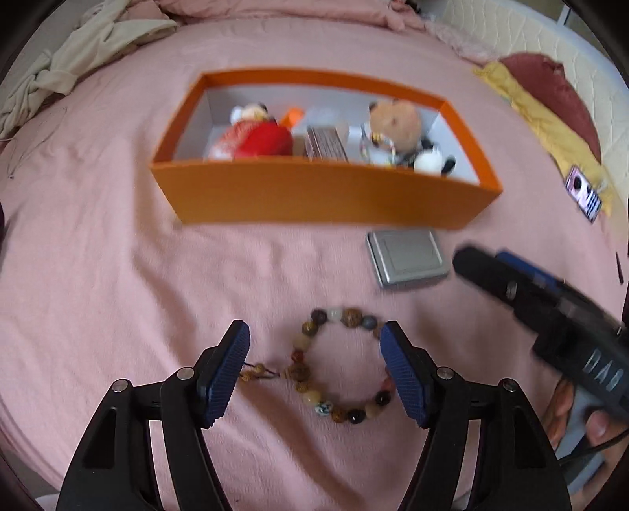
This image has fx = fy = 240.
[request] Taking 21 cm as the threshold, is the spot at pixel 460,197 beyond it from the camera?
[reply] No
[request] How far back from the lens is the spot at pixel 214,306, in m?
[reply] ~0.132 m
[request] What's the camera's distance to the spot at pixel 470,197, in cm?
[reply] ~13.6 cm
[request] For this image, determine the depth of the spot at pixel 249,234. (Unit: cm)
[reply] ~15.3 cm
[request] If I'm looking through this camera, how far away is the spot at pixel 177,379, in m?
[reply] ~0.064 m
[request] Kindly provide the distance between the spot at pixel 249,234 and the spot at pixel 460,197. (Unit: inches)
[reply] ~5.7 in
